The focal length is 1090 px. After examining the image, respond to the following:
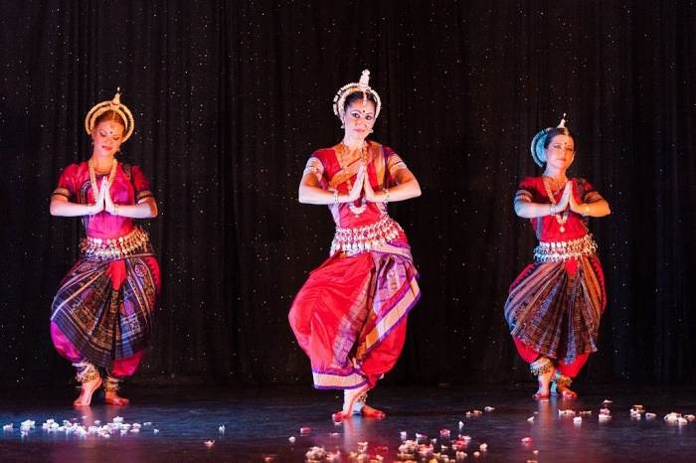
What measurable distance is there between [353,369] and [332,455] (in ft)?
3.50

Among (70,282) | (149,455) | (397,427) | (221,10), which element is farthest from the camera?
(221,10)

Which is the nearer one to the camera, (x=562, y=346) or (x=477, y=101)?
(x=562, y=346)

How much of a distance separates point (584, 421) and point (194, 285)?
2.75 m

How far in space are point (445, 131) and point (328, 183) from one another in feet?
6.19

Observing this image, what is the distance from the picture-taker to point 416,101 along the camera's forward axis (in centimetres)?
665

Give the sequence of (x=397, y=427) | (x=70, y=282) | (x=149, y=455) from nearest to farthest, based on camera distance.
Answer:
(x=149, y=455) < (x=397, y=427) < (x=70, y=282)

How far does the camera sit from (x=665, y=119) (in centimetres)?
661

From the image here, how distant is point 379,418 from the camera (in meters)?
4.80

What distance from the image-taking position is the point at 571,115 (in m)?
6.62

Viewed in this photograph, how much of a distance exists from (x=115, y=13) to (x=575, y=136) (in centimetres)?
287

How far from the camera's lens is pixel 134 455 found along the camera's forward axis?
374 cm

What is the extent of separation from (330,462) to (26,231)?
344 cm

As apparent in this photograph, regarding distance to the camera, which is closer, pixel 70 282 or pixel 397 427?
pixel 397 427

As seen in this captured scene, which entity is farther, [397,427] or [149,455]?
[397,427]

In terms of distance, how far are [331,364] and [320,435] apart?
1.69ft

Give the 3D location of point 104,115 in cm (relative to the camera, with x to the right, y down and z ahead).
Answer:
(-123, -59, 552)

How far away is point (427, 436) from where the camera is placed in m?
4.23

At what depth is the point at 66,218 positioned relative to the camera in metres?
6.45

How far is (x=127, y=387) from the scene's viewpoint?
634cm

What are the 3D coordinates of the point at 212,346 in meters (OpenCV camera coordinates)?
(-0.81, 0.69, 6.50)

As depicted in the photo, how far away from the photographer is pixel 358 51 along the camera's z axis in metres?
6.62

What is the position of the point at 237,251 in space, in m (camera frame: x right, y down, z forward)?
(-0.67, 0.12, 6.52)
